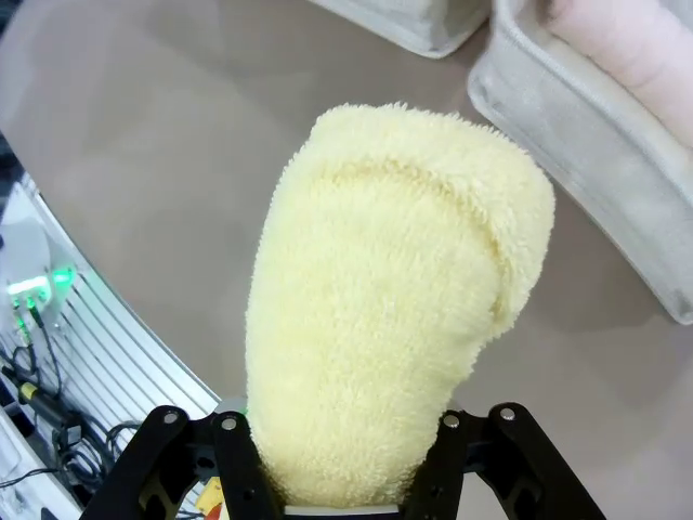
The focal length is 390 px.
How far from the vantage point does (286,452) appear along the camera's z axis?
0.088 meters

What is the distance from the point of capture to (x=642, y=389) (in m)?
0.268

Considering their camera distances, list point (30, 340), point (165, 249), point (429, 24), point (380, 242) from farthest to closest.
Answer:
1. point (30, 340)
2. point (165, 249)
3. point (429, 24)
4. point (380, 242)

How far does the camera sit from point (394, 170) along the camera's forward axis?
3.23 inches

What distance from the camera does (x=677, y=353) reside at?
258 millimetres

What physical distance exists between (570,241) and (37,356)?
810 millimetres

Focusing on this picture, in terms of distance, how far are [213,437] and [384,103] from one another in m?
0.259

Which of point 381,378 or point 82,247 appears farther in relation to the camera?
point 82,247

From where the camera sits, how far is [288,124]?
11.56 inches

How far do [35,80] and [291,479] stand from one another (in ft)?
1.782

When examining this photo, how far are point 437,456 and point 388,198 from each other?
0.063 meters

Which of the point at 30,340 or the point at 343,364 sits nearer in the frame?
the point at 343,364

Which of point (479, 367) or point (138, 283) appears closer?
point (479, 367)

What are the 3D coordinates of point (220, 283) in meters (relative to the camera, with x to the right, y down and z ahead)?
(-0.108, 0.013, 0.320)

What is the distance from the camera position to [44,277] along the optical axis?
19.34 inches

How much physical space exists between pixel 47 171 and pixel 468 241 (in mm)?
467

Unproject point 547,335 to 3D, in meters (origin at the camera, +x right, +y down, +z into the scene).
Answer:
(0.157, 0.053, 0.279)

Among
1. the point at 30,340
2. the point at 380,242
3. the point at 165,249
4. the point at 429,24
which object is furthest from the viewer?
the point at 30,340

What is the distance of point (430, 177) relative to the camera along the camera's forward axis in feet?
0.264

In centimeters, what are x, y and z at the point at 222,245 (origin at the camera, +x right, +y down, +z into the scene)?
(-10.4, -1.9, 31.5)

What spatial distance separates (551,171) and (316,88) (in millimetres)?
192

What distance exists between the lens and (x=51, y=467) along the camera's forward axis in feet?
1.808

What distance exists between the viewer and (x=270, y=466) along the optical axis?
0.292ft
